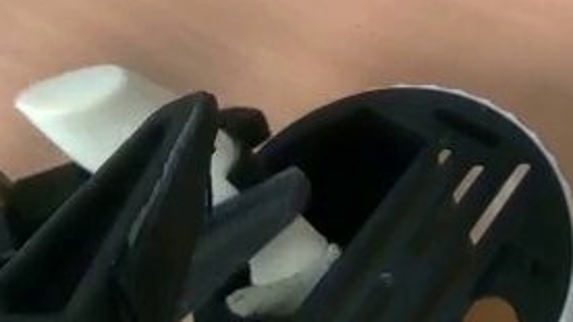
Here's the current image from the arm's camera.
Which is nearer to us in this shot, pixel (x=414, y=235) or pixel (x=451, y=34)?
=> pixel (x=414, y=235)
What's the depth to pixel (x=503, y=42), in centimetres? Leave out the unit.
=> 54.1
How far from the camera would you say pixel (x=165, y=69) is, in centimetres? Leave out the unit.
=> 67.9
